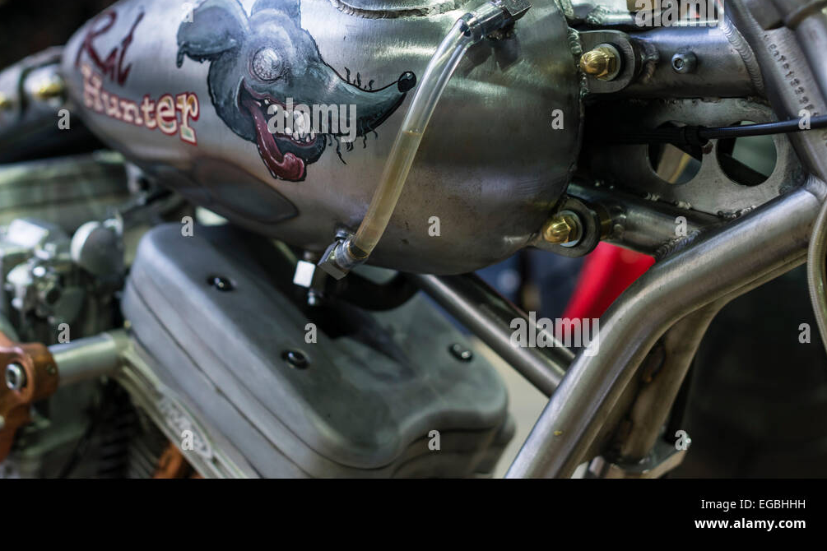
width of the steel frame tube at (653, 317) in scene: 3.5 centimetres.
